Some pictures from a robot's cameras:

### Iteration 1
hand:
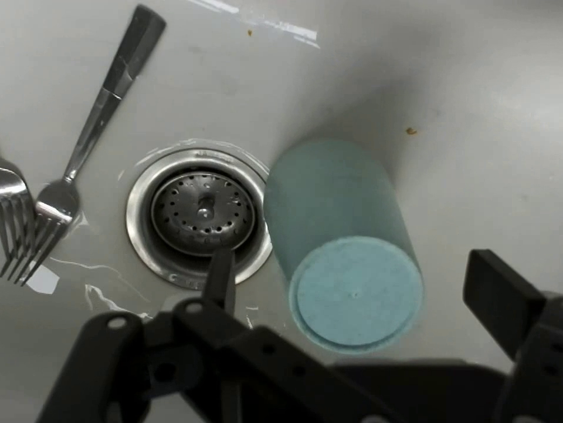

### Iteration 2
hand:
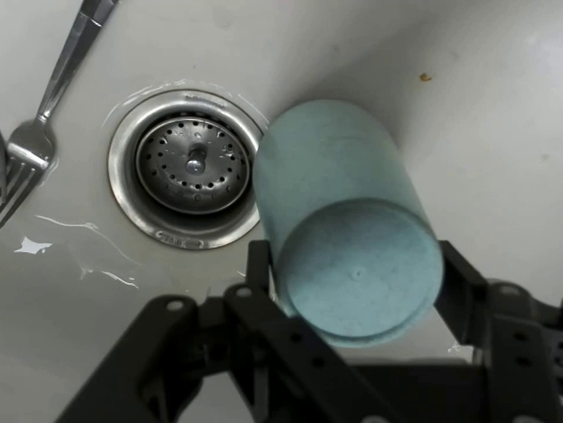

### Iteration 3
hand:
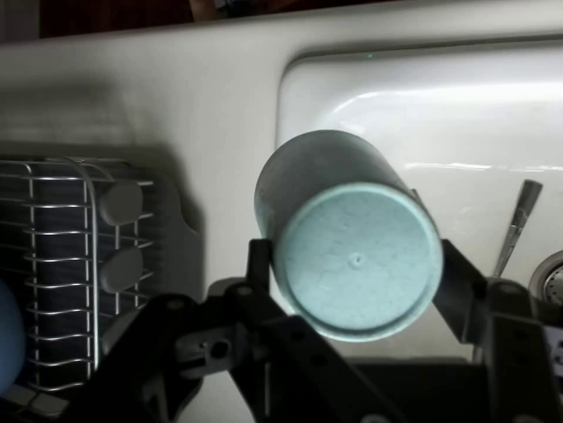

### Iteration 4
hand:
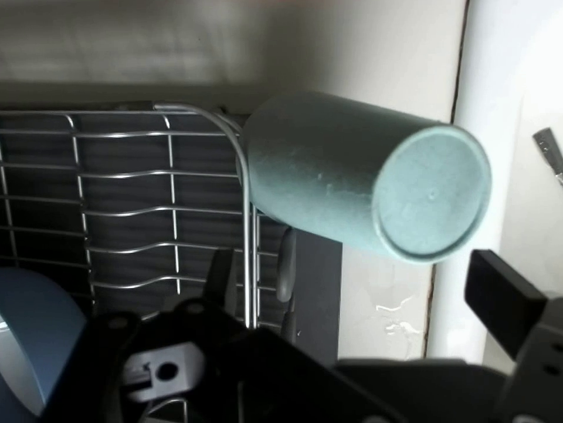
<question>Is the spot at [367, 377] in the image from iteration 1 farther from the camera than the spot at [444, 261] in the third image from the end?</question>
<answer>no</answer>
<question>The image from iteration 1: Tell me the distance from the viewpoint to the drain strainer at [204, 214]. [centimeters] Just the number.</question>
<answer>35.1</answer>
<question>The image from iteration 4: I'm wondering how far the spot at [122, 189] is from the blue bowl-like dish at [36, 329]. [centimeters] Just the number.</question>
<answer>12.9</answer>
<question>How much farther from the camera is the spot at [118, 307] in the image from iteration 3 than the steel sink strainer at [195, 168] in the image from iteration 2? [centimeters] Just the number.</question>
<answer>14.0</answer>
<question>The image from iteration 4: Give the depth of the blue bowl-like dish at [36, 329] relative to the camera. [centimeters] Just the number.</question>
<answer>31.5</answer>
